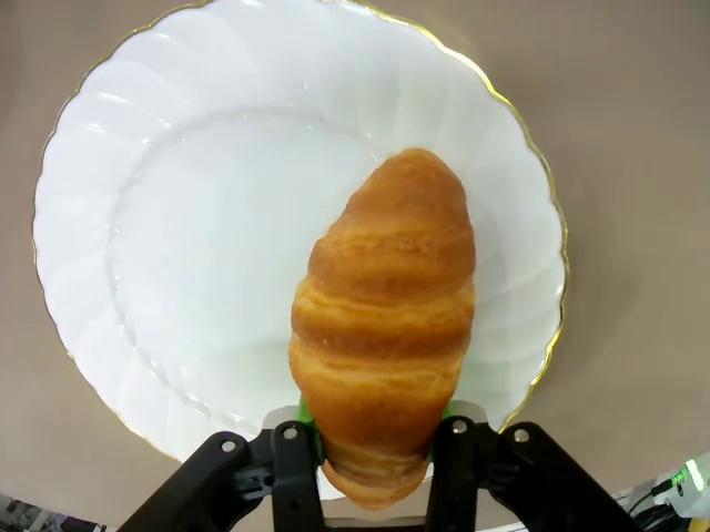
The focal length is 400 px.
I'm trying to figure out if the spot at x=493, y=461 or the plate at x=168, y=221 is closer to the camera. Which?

The spot at x=493, y=461.

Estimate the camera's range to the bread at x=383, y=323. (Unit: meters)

0.101 meters.

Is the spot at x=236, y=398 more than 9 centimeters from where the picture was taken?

Yes.

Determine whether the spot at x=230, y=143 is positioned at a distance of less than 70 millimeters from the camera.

No.

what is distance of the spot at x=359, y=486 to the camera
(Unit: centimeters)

11.9 centimeters.

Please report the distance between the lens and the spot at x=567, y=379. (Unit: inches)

6.1 inches.

